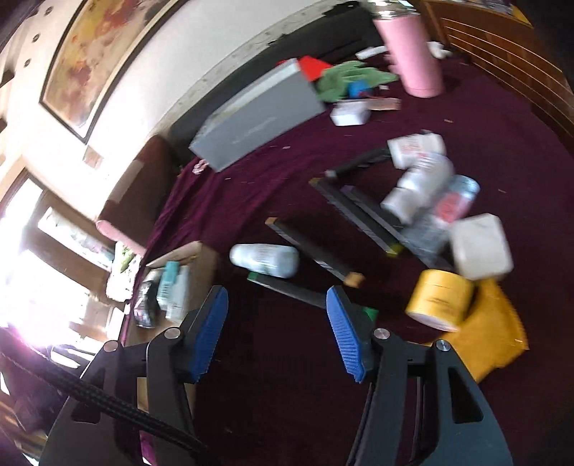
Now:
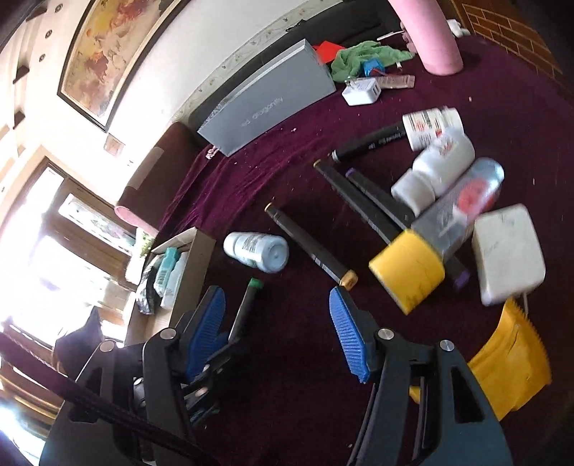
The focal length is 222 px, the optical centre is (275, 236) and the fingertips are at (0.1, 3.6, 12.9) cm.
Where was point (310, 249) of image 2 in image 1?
[316, 256]
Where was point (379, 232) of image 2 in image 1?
[374, 239]
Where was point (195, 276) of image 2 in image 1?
[200, 287]
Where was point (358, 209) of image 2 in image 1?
[355, 221]
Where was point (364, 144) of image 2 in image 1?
[356, 163]
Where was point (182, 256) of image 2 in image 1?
[184, 269]
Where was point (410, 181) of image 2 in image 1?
[398, 196]
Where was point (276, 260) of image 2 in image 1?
[289, 265]
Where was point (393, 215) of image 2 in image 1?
[386, 224]
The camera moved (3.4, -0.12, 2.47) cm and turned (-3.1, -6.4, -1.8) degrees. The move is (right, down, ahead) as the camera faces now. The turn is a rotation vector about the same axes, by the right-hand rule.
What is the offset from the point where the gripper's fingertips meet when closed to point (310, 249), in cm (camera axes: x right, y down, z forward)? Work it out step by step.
In image 1: (316, 256)
Lens distortion: small
Corrected for the turn = (316, 256) rotated by (3.1, 6.4, 1.8) degrees = (342, 246)
Parallax in x = 342 - 310 = 32 px
Pixels from centre = 342 - 275 = 67 px
Depth = (focal length · move right - pixels from centre · move ahead) / parallax = (222 · 3.4 - 67 · 2.47) / 32 = (754.8 - 165.49) / 32 = 589.31 / 32 = 18.4 cm
Right of the camera = (x - centre x) · depth / focal length = (310 - 275) · 18.4 / 222 = 2.9 cm
Down from the camera = (y - centre y) · depth / focal length = (249 - 236) · 18.4 / 222 = 1.1 cm
From the fingertips = (right, down, depth) - fingertips = (2.9, 1.1, 18.4) - (0.1, 3.6, 12.9) = (2.8, -2.5, 5.5) cm
Between the fingers? no
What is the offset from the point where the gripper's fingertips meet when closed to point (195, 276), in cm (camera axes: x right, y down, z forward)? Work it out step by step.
In image 1: (200, 287)
Lens distortion: small
Corrected for the turn = (200, 287) rotated by (3.1, 6.4, 1.8) degrees = (226, 271)
Parallax in x = 226 - 195 = 31 px
Pixels from centre = 226 - 275 = -49 px
Depth = (focal length · move right - pixels from centre · move ahead) / parallax = (222 · 3.4 - (-49) · 2.47) / 31 = (754.8 - (-121.03)) / 31 = 875.83 / 31 = 28.3 cm
Right of the camera ≈ -10.8 cm
Down from the camera ≈ 5.4 cm
From the fingertips = (right, down, depth) - fingertips = (-10.8, 5.4, 28.3) - (0.1, 3.6, 12.9) = (-10.9, 1.8, 15.4) cm
Between the fingers? no
